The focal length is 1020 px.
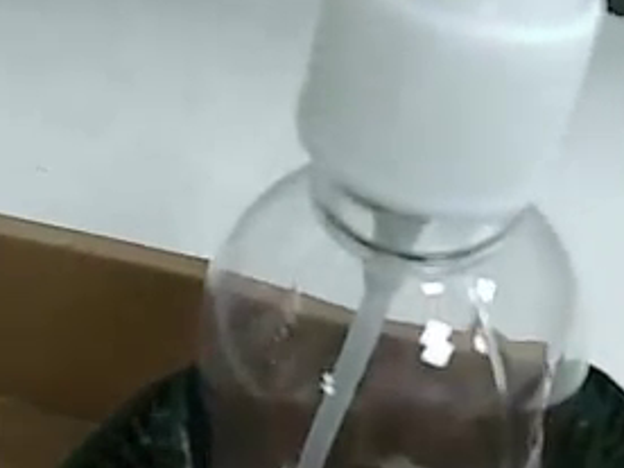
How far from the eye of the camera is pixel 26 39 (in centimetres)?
31.9

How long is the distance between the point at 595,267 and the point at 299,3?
141 millimetres

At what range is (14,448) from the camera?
21.4 cm

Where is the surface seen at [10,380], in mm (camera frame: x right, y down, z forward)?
(-62, 30, 214)

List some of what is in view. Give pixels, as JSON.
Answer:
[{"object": "bottle", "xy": [396, 272]}]

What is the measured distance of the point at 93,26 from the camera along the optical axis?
1.068ft

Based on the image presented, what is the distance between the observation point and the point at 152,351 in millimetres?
197

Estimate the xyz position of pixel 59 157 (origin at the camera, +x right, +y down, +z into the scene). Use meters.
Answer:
(-0.068, -0.021, 0.281)

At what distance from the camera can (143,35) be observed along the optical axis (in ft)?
1.06

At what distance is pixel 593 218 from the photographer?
270 millimetres

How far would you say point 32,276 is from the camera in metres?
0.19

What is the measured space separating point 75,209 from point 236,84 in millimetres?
68

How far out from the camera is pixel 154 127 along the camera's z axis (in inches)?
11.49

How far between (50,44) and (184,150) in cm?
6.4
